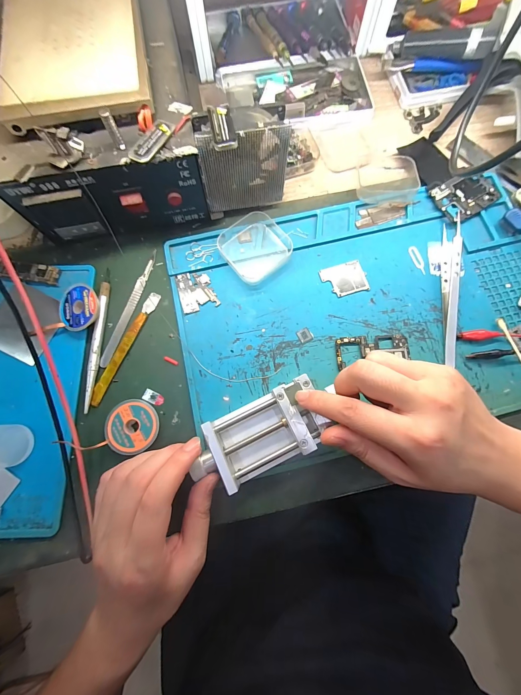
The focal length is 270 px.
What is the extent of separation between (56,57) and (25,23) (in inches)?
1.71

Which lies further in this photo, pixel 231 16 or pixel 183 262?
pixel 231 16

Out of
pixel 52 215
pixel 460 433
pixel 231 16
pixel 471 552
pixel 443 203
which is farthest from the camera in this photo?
pixel 471 552

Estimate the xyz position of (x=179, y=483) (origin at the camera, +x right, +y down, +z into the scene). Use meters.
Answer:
(-0.056, 0.093, 0.186)

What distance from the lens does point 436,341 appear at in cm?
26.3

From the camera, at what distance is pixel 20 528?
22.7 cm

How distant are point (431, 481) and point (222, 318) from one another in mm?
211

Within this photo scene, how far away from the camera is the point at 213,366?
261mm

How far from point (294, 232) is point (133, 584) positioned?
1.052 feet

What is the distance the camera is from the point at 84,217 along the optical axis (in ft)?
0.81

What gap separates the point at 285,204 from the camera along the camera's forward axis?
0.30 m

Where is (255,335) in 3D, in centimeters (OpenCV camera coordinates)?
(-0.5, -1.2, 26.8)

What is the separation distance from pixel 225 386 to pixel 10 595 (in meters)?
1.19

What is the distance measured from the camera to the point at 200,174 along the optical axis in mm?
244

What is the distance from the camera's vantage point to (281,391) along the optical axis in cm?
22.4

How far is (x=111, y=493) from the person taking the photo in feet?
0.63

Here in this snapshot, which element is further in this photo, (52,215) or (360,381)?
(52,215)

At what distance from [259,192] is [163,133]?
0.332ft

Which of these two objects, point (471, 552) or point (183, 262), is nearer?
point (183, 262)

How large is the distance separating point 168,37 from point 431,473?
414mm

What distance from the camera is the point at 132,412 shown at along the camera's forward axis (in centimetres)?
24.2

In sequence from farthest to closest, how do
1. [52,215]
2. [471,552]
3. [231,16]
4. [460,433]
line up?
1. [471,552]
2. [231,16]
3. [52,215]
4. [460,433]

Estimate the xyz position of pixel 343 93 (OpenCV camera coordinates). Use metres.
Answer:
(0.105, -0.320, 0.342)
